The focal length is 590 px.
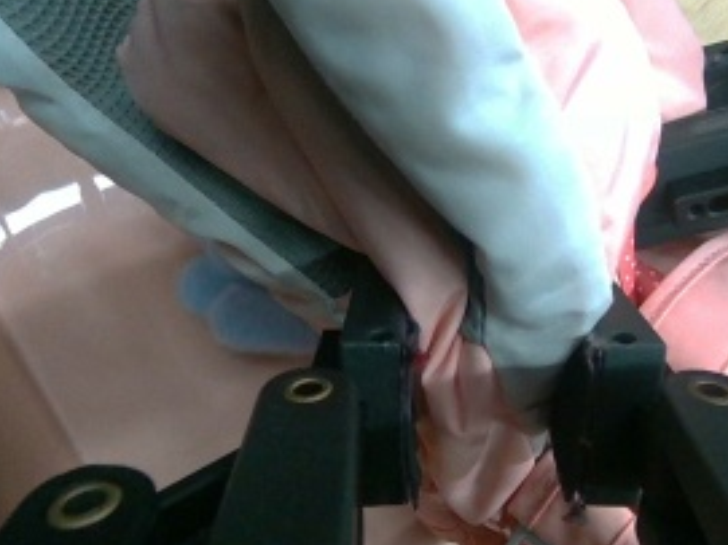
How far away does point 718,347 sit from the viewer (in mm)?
98

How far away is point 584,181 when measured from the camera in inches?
2.72

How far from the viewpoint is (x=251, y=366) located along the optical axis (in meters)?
0.19

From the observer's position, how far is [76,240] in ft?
0.59

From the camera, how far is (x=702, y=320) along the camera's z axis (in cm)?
10.1

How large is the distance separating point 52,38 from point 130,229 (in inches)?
4.08

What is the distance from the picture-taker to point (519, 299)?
0.242 ft

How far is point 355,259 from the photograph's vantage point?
9.7cm

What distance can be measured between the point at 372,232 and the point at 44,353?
0.13 m

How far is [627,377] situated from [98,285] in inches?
6.03

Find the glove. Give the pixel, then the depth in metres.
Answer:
[552, 130], 0.063 metres

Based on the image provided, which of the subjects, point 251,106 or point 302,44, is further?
point 251,106

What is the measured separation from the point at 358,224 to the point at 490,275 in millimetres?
19

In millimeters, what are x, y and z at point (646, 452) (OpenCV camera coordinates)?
(38, 24, 74)

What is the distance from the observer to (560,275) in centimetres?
7.2

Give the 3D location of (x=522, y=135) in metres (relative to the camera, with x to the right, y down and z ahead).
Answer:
(0.017, -0.015, 0.062)

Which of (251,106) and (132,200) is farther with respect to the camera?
(132,200)

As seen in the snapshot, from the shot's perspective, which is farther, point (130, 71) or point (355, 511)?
point (130, 71)
